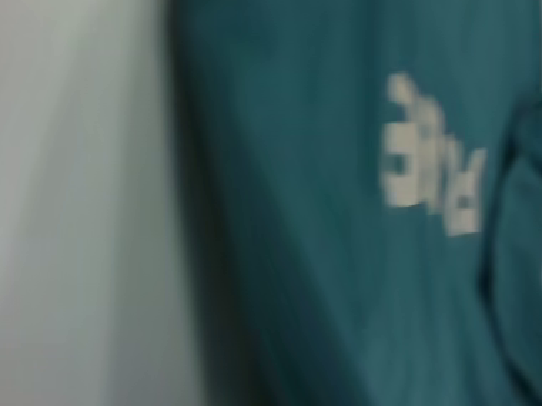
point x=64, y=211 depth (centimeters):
18
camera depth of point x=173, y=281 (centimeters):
21
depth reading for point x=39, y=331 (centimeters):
17
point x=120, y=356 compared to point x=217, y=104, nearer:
point x=120, y=356
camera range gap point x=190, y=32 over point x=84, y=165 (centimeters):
4
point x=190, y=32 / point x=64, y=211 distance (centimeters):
7
